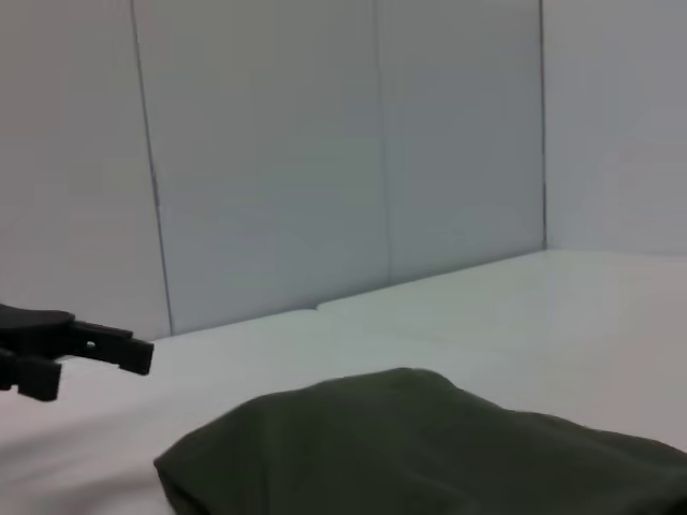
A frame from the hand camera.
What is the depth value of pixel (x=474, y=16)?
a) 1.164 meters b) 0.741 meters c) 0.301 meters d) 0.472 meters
a)
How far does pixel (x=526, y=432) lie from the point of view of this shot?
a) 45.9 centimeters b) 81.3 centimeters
a)
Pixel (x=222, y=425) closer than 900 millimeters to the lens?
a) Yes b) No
a)
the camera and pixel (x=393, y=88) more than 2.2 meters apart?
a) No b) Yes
a)
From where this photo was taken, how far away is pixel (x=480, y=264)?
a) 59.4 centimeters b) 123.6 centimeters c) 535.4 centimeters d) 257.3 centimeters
b)
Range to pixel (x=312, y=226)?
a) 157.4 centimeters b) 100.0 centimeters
b)
